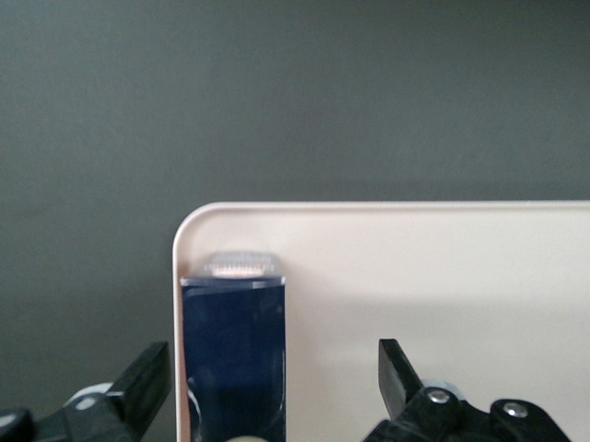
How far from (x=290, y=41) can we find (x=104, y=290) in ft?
0.738

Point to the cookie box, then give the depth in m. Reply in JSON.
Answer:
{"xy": [231, 354], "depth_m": 0.155}

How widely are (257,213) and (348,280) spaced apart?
87mm

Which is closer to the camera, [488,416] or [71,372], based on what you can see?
[488,416]

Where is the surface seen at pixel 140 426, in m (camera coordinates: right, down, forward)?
(-0.053, 0.069, 0.121)

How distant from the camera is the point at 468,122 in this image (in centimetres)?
28.7

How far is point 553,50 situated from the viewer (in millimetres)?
295

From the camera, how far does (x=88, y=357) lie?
25.0 cm

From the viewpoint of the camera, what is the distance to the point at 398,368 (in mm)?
120

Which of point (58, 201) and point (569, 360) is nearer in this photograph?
point (58, 201)

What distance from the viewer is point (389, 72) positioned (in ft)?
0.906

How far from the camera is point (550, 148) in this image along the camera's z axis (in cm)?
29.7

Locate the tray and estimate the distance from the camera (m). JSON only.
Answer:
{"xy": [442, 277], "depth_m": 0.286}

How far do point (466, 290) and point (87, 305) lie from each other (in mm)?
288

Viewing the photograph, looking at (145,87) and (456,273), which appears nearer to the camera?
(145,87)

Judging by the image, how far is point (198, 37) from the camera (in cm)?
25.4

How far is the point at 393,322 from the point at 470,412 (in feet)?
0.598

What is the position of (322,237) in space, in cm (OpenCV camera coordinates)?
(1.9, 0.9, 27.1)

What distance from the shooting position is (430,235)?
0.932 feet
